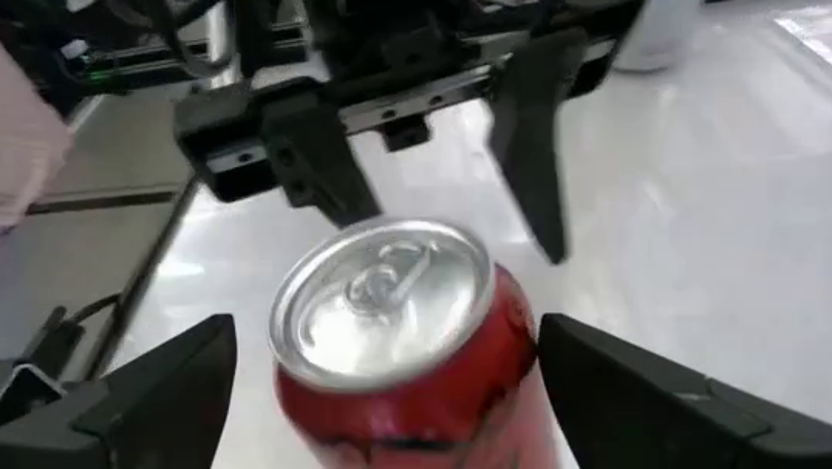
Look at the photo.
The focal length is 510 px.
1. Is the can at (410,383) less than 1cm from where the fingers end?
No
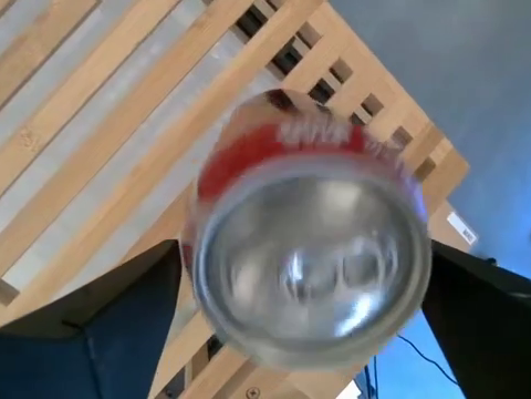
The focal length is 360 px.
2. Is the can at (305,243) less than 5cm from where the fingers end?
Yes
